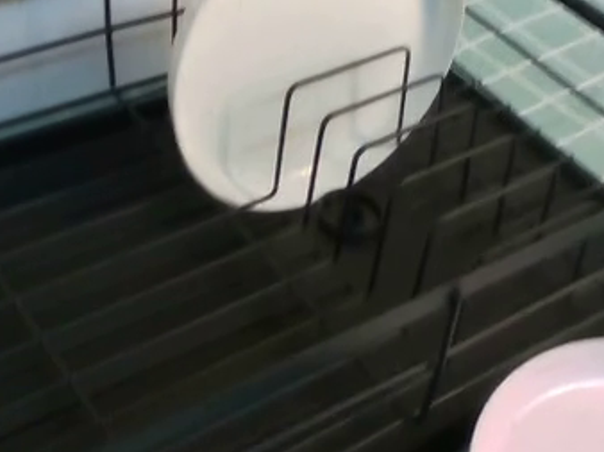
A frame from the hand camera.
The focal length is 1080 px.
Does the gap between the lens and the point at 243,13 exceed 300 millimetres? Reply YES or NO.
YES
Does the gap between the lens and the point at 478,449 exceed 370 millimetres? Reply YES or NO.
YES
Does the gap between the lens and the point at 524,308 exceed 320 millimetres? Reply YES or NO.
YES
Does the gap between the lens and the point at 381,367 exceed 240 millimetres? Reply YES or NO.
YES
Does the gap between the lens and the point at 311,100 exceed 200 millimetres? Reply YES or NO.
YES
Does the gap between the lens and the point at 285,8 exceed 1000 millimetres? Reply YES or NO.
NO
